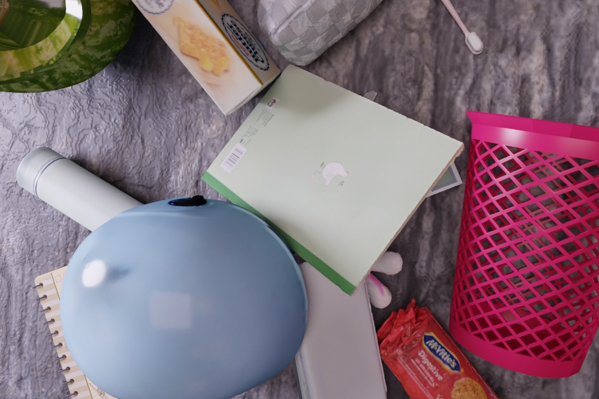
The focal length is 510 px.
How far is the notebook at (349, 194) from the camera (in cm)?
55.1
